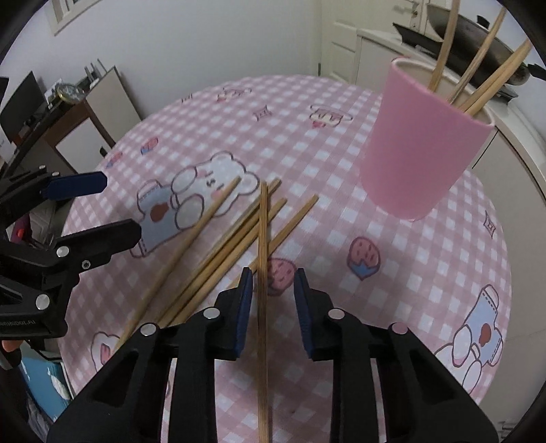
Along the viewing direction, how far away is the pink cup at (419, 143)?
9.4 cm.
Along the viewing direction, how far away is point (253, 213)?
16.6 cm.
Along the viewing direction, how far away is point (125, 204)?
18.7 cm.
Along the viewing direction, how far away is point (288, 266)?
14.5 cm.
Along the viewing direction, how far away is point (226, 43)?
99.5 cm.
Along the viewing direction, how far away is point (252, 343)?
12.2 cm.
